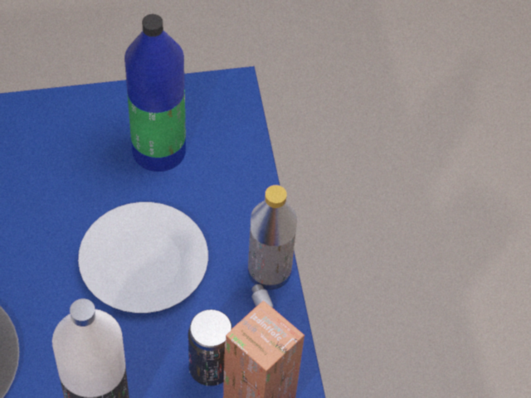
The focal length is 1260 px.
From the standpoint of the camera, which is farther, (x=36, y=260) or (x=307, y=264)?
(x=307, y=264)

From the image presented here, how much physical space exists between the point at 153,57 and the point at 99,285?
354mm

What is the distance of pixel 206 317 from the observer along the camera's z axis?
1740mm

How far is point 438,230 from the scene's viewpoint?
281.5cm

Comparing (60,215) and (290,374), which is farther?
(60,215)

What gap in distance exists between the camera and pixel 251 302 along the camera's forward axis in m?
1.900

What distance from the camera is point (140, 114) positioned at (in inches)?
75.12

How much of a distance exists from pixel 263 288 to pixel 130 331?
20.8cm

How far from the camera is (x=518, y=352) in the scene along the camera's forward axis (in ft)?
8.705

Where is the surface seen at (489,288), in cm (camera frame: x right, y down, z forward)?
(48.8, 19.6, 273.7)

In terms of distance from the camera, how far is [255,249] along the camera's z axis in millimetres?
1838

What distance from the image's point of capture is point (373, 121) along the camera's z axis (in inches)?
117.27

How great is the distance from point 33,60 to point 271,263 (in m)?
1.391

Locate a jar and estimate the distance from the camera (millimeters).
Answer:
(207, 347), 1718 millimeters

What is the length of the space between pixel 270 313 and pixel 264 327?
0.075 ft

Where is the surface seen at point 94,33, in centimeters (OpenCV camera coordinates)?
(-42.2, -40.7, 309.5)

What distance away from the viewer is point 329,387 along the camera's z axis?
2591mm

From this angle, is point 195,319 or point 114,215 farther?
point 114,215
